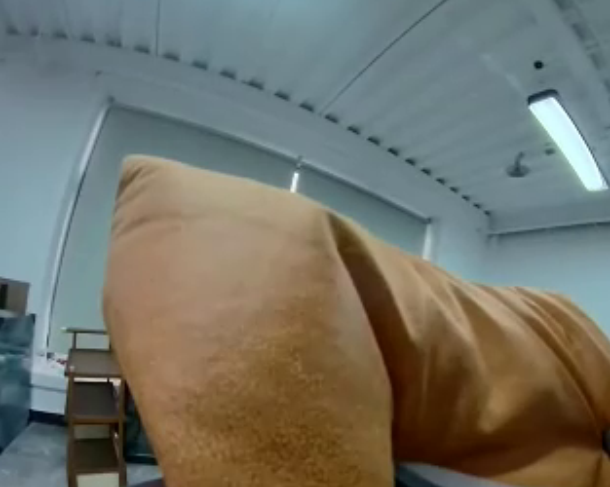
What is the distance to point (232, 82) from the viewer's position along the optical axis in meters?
2.40

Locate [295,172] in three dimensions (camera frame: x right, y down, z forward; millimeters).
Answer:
(-91, -677, 2842)

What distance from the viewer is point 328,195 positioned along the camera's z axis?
2.95m

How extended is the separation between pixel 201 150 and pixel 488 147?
249.6 centimetres

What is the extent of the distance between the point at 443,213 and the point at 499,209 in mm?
867

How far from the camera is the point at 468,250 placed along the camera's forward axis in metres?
3.48

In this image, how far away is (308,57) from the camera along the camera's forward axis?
2.06m

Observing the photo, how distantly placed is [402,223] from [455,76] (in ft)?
5.67

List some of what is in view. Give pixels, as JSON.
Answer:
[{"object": "pillow", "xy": [269, 464]}]

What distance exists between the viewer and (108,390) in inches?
55.29

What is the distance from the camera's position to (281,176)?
2771 millimetres

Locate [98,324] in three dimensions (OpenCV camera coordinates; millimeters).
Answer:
(-1596, 546, 1929)

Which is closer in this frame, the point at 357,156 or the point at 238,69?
the point at 238,69

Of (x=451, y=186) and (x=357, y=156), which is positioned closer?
(x=357, y=156)

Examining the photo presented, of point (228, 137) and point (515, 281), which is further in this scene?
point (515, 281)

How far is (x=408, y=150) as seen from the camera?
2.90 m

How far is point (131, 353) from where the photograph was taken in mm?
75

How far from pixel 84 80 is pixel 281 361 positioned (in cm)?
294.6
